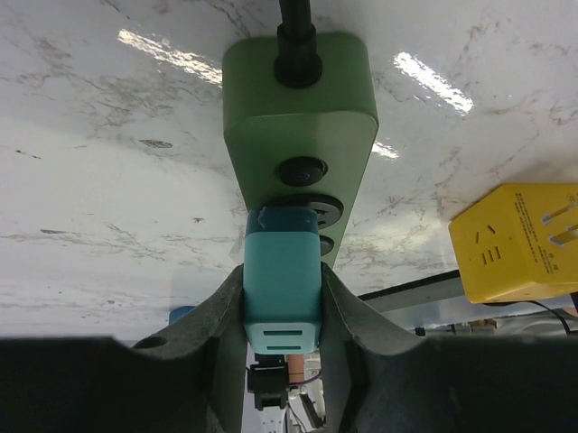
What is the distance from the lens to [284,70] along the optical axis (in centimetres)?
9.3

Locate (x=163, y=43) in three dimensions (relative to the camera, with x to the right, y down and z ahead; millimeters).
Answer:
(-37, -51, 103)

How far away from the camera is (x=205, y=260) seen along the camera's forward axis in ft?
0.985

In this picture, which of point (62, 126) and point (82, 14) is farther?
point (62, 126)

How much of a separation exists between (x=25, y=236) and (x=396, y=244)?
27.4 centimetres

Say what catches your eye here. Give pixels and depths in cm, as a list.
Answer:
- teal block (282, 284): 11.9 cm
- green power strip (300, 117): 9.4 cm

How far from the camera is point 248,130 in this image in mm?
98

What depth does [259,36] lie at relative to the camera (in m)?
0.104

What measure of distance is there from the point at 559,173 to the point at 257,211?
180 mm

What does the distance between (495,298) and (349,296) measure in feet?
0.521

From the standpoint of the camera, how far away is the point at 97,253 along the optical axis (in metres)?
0.269

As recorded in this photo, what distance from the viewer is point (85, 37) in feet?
0.327

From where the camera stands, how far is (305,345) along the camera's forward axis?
0.128 m

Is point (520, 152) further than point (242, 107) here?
Yes

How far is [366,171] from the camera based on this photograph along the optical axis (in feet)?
0.596

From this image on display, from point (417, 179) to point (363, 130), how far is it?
0.105 metres

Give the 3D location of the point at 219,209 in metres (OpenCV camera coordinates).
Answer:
(-0.040, -0.005, 0.211)

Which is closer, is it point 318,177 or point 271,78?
point 271,78
